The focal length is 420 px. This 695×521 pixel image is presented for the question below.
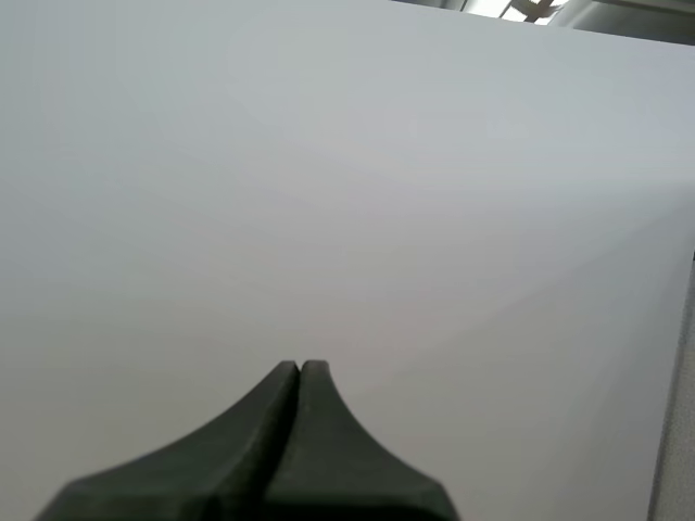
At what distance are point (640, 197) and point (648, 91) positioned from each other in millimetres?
128

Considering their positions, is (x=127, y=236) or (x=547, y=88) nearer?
(x=127, y=236)

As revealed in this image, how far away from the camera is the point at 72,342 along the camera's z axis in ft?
1.48

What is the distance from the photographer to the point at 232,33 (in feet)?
1.62

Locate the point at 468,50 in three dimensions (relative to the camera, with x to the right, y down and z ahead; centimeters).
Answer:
(14.1, -25.6, 49.9)

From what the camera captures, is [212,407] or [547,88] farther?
[547,88]

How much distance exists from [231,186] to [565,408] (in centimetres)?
45.5

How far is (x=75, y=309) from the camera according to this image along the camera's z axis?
450 millimetres

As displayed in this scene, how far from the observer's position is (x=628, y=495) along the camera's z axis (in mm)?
483

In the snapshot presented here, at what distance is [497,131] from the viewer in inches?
19.20

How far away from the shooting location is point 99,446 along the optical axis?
1.486ft

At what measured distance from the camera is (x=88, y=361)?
45.1 centimetres

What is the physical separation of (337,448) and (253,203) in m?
0.42

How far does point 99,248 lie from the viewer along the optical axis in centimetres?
45.3

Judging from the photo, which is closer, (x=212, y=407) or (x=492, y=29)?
(x=212, y=407)

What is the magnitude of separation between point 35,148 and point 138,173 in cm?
12.0

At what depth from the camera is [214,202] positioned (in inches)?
18.19

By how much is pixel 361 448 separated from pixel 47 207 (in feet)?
1.69

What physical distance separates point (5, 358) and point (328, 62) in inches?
19.08

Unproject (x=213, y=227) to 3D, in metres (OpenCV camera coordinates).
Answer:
(-0.150, -0.041, 0.460)

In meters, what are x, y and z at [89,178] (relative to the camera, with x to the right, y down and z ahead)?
(-0.285, -0.094, 0.456)
